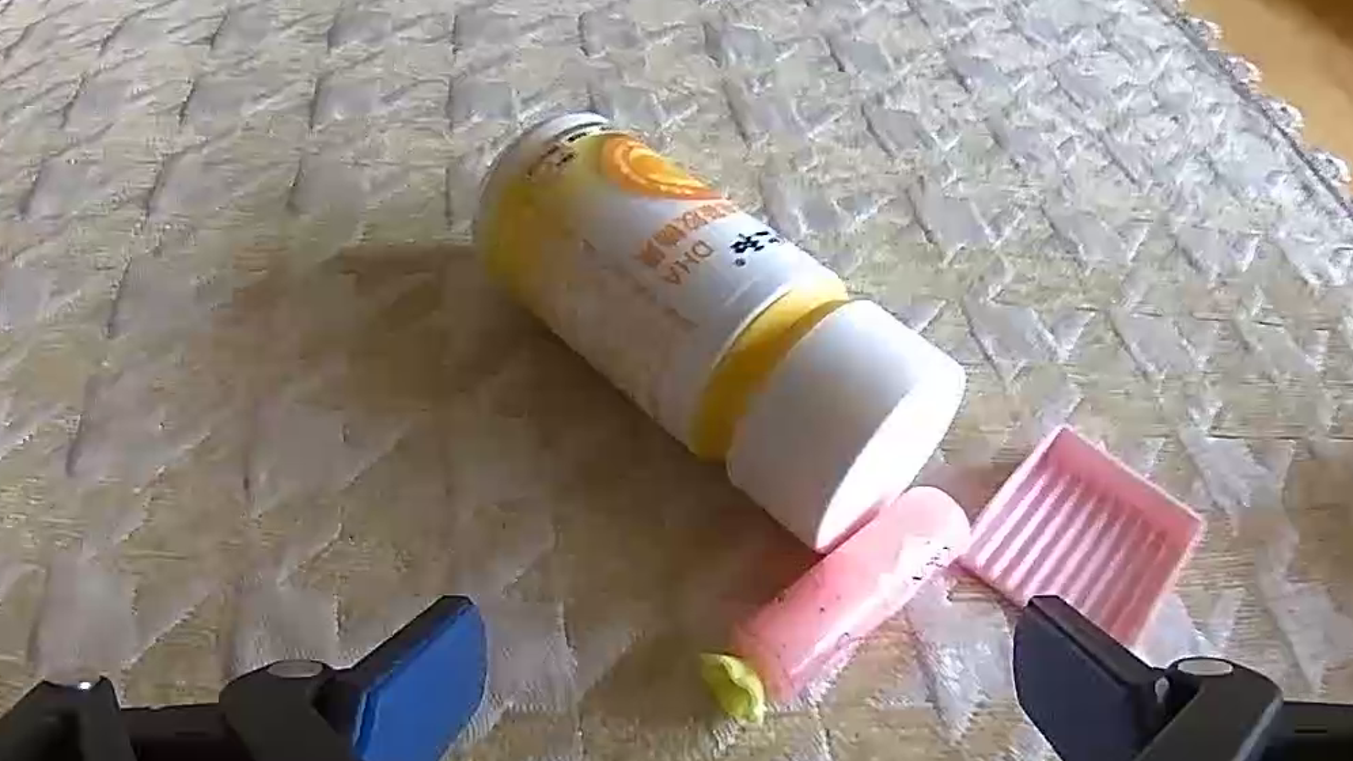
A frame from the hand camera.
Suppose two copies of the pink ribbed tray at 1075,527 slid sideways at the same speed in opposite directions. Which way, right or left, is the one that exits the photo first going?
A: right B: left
A
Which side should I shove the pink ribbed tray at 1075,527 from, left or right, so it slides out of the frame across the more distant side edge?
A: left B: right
B
